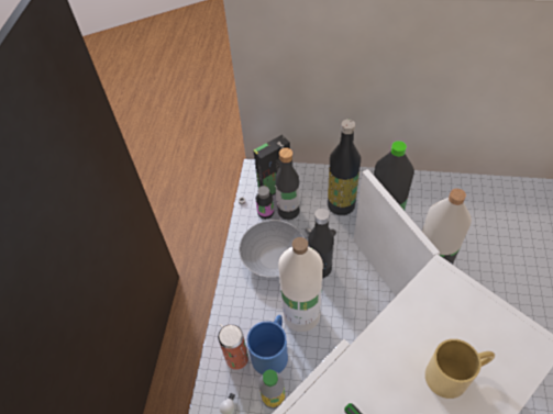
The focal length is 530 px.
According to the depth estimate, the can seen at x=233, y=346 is 106.8 centimetres from the camera.
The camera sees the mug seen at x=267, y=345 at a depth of 120.0 centimetres.
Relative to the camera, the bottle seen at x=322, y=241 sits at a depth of 117.7 centimetres.
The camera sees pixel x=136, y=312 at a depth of 176.2 centimetres.
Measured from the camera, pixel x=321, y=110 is 142.8 centimetres away.
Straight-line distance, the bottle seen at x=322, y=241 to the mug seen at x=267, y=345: 27.1 centimetres.
